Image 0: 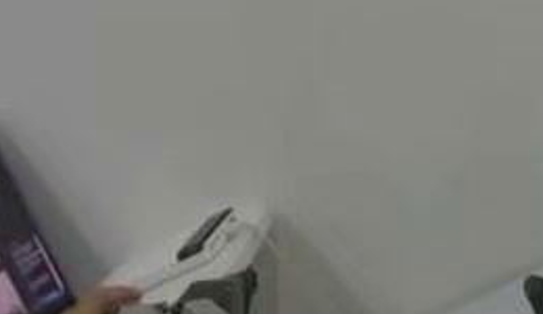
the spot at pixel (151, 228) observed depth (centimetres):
82.9
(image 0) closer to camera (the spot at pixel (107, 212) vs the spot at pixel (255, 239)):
spot at pixel (255, 239)
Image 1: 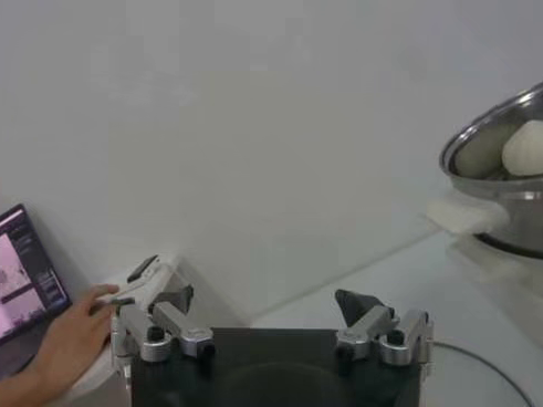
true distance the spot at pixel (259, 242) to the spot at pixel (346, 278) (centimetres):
18.3
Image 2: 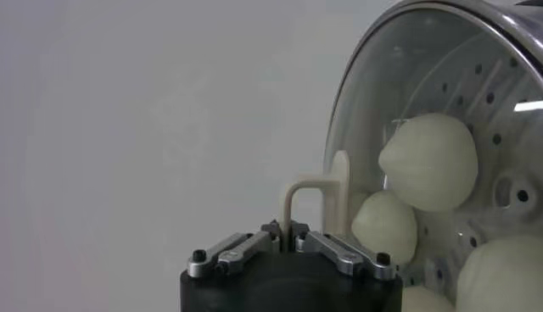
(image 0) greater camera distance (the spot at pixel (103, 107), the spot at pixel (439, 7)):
spot at pixel (103, 107)
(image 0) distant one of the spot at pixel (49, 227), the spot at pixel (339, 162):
spot at pixel (49, 227)
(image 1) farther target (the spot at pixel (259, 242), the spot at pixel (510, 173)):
spot at pixel (259, 242)
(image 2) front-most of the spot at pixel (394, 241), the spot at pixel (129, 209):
spot at pixel (394, 241)
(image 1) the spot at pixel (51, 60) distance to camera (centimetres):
66.6
